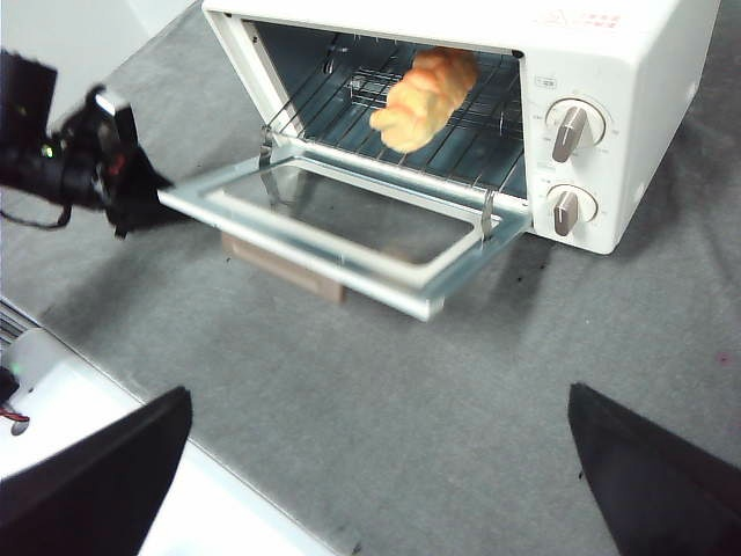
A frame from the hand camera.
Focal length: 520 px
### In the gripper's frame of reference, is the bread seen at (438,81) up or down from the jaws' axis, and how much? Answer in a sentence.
Offset is 66 millimeters up.

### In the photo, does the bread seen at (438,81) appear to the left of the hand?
no

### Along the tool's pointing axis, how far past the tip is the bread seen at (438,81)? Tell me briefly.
Around 339 millimeters to go.

